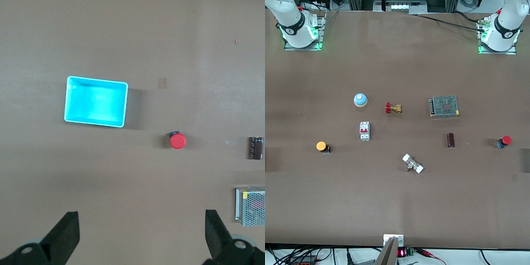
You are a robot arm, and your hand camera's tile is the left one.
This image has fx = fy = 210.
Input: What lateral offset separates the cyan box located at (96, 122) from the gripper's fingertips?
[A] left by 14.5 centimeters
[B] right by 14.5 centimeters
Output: A
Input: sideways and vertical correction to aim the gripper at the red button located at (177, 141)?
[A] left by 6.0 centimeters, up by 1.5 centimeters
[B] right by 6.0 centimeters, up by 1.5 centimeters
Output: B
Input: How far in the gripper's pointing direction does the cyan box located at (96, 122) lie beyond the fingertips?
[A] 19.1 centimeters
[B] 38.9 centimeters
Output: B
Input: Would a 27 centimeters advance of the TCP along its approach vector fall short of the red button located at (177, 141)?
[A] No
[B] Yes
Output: B
